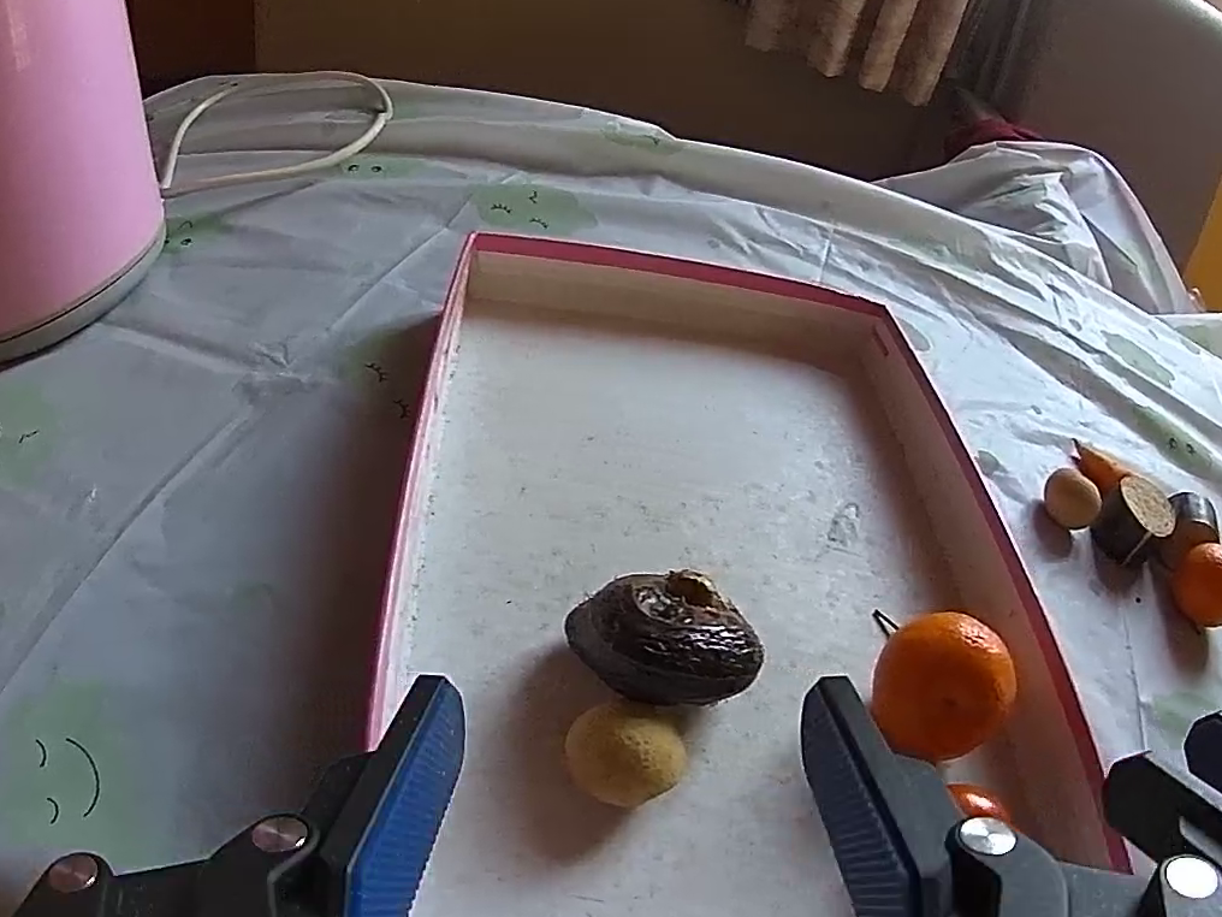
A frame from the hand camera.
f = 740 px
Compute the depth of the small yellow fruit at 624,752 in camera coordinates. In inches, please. 6.2 in
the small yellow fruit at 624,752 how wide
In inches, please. 1.1 in
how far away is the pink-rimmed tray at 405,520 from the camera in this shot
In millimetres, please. 182 mm
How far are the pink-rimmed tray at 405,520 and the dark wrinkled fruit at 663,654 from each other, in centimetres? 7.3 cm
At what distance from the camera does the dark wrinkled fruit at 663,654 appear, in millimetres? 165 mm
